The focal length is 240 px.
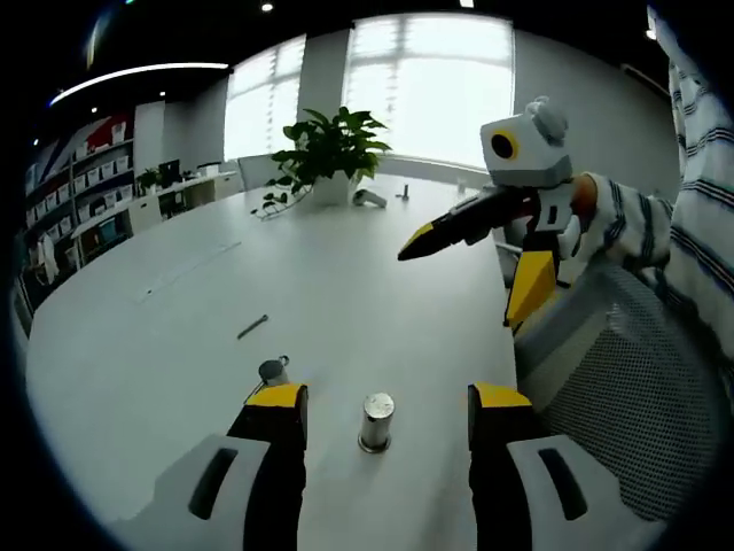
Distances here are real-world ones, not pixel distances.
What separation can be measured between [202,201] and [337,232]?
3.091 metres

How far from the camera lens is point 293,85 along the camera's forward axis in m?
2.181

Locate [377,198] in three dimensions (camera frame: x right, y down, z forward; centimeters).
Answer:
(-2.1, -28.9, 81.3)

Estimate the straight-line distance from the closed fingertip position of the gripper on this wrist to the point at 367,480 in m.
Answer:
0.098

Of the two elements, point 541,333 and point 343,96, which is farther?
point 343,96

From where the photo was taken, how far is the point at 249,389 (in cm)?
19.5

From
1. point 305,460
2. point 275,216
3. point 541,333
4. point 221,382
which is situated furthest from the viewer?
point 275,216

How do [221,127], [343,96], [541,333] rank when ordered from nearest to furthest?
[541,333] → [343,96] → [221,127]

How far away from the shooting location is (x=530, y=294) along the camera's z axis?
111mm

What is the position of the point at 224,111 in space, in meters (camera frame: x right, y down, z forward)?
(-2.626, -2.779, 2.608)

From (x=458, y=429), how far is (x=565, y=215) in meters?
0.195

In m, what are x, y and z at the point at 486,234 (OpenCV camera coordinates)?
(0.107, -0.048, 0.234)

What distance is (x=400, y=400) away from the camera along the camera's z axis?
21.0 cm

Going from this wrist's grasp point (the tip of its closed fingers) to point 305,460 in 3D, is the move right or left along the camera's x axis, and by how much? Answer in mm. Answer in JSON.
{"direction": "left", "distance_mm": 66}

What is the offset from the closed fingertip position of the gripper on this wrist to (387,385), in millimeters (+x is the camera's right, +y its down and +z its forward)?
(0, 44, 109)

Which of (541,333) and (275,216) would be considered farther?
(275,216)

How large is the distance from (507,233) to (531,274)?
1.405 m

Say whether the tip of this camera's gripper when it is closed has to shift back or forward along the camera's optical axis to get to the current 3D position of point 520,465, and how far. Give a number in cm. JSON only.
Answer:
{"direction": "back", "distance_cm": 7.0}

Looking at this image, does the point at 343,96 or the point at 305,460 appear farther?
the point at 343,96

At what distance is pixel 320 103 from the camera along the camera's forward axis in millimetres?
2130

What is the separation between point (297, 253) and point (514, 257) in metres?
1.280

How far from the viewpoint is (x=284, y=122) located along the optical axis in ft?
8.070

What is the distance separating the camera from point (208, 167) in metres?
2.470

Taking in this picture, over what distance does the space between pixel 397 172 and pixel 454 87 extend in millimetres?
1091

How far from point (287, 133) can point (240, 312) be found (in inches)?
28.14

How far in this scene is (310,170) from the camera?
2.322 ft

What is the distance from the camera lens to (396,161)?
2.226 meters
